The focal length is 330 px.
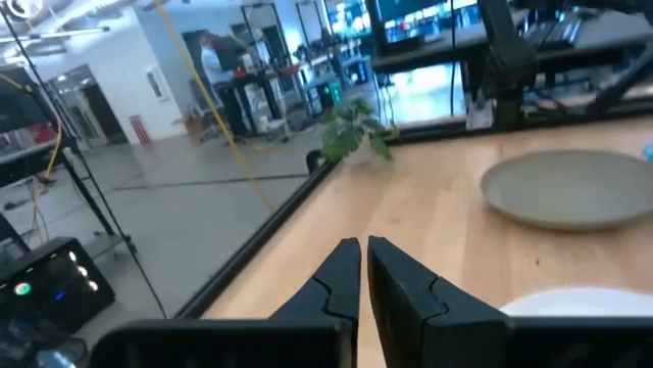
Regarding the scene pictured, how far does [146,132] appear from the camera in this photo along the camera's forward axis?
17.057 feet

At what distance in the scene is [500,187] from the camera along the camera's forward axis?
1.545 feet

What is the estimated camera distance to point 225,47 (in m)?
4.25

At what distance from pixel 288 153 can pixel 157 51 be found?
2.94m

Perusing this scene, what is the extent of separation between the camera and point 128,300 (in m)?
1.97

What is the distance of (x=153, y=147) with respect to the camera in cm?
495.4

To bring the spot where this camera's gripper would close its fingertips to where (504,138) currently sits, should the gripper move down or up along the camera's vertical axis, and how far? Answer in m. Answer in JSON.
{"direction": "up", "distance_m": 0.113}

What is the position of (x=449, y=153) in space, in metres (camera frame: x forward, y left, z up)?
(0.641, -0.233, 0.065)

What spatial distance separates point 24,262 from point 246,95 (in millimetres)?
3152

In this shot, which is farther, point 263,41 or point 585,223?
point 263,41

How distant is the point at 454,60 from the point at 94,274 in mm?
2191

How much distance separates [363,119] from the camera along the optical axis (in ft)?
2.24

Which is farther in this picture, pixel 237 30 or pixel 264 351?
pixel 237 30

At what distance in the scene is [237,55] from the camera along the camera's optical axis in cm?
429.9

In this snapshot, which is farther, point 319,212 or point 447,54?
point 447,54

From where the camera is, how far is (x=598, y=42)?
84.0 cm

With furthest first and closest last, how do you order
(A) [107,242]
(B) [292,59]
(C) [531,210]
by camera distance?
(B) [292,59], (A) [107,242], (C) [531,210]

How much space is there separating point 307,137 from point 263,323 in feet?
13.34

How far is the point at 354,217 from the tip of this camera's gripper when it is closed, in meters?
0.41

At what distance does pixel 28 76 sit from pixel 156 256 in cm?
139.8

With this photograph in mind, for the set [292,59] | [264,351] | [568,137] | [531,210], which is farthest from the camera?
[292,59]

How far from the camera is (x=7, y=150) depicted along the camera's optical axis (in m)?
2.03

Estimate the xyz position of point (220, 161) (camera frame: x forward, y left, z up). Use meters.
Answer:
(4.077, 1.339, 0.325)

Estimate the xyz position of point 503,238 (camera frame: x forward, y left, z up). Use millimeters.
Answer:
(384, -204, -60)

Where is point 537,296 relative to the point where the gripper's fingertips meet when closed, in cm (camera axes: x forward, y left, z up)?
(17.6, -17.2, -7.6)

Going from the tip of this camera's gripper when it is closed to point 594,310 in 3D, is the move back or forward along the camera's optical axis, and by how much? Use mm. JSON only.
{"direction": "forward", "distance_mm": 157}

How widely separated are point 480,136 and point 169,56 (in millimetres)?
5410
